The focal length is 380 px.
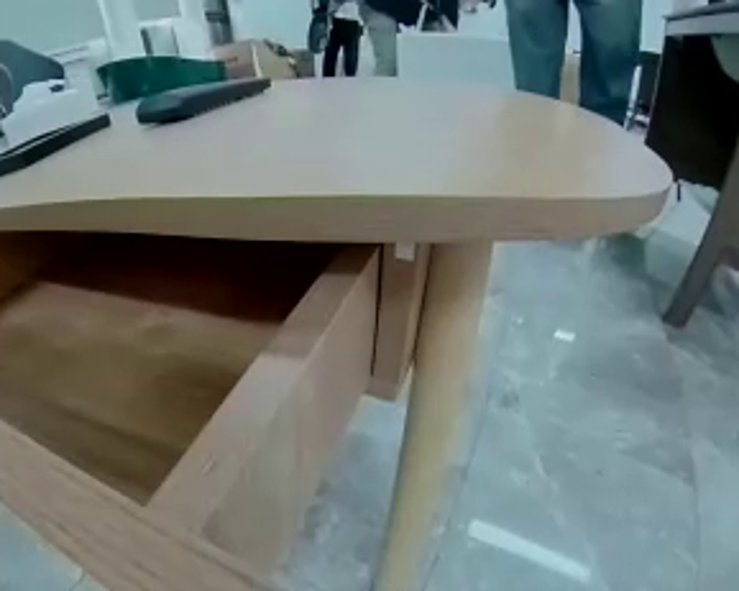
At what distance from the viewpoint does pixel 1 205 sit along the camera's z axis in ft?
0.529

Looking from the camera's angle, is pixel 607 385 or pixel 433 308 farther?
pixel 607 385

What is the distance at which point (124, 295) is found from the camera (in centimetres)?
19.6

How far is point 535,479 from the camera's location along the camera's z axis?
53.5cm

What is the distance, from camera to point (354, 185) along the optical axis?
127mm

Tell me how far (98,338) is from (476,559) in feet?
1.623

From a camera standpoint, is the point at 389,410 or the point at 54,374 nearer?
the point at 54,374

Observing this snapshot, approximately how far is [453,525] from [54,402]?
494 millimetres

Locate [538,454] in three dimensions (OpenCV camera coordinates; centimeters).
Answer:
(27.4, 22.8, 57.6)

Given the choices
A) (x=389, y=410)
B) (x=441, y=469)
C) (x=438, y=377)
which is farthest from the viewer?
(x=389, y=410)

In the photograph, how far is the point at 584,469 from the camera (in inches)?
21.99

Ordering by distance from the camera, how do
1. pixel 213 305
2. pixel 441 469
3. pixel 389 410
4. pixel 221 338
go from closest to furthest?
pixel 221 338, pixel 213 305, pixel 441 469, pixel 389 410

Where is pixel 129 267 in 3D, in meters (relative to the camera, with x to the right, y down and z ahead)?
(-0.152, -0.026, 0.223)

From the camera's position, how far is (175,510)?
0.070m

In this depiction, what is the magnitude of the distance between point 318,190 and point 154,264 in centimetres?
15.6

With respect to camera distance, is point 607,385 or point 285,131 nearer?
point 285,131

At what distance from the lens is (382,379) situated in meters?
0.213

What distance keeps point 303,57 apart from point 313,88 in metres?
4.794

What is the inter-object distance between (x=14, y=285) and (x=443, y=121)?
331 millimetres

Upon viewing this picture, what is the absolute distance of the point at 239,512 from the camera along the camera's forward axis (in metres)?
0.082

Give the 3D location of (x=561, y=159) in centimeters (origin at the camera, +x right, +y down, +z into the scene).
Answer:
(8.5, -6.2, 17.7)

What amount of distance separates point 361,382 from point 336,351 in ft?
0.256

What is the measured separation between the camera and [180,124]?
28.4 cm
